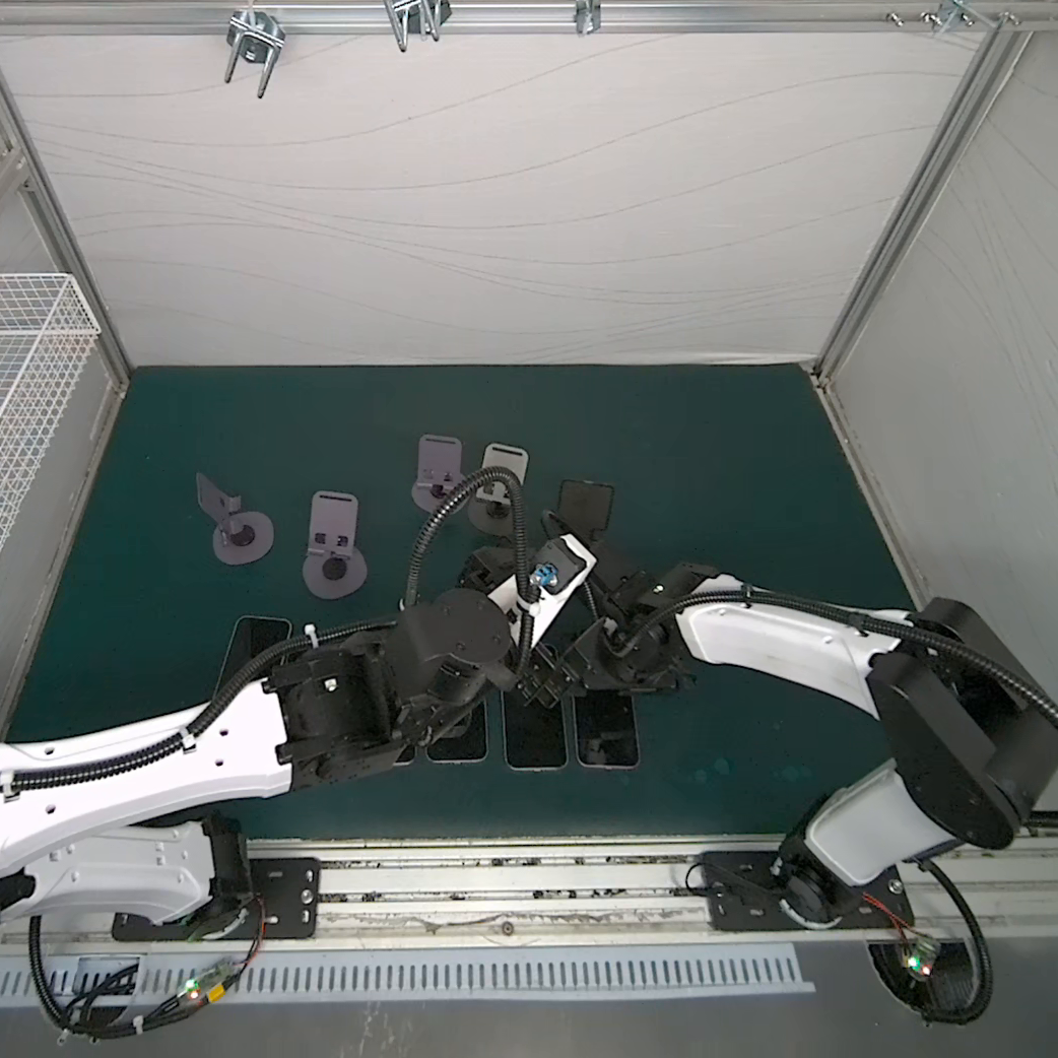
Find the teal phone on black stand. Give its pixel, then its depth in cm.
(532, 745), 85.0 cm
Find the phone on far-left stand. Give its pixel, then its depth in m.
(469, 745), 0.842 m
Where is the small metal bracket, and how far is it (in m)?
(588, 9), 0.800 m
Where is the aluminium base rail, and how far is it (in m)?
(1045, 898), 0.756 m
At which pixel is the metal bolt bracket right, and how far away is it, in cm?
(959, 0), 78.2 cm
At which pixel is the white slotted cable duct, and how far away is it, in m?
(223, 980), 0.697 m
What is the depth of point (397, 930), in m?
0.74
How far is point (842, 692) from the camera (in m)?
0.52
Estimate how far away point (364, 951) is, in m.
0.72
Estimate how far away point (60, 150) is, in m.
0.97
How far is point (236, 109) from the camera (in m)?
0.93
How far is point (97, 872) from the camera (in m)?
0.53
